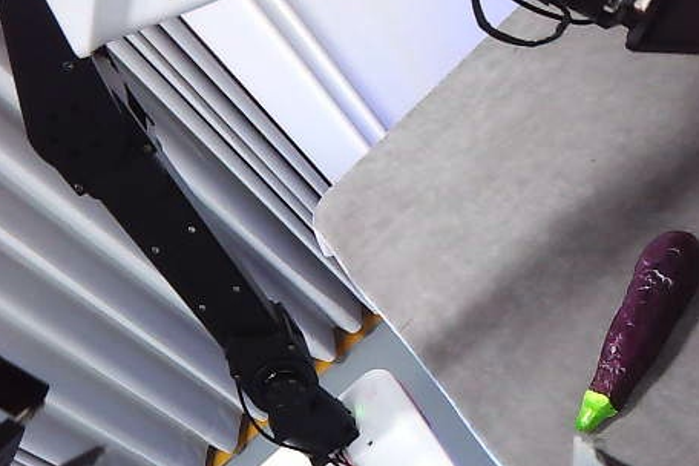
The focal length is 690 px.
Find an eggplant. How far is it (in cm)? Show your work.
Pixel: (662, 285)
Opposite edges: (588, 431), (687, 234)
Size in the image = √((687 − 588)² + (431 − 234)²) = 220 px
Real size ≈ 16.4 cm
Depth = focal length × real size ÷ size in the image = 690 × 16.4 ÷ 220 = 51.4 cm
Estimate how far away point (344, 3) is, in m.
1.43
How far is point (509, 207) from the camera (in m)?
0.70
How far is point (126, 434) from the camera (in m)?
1.80
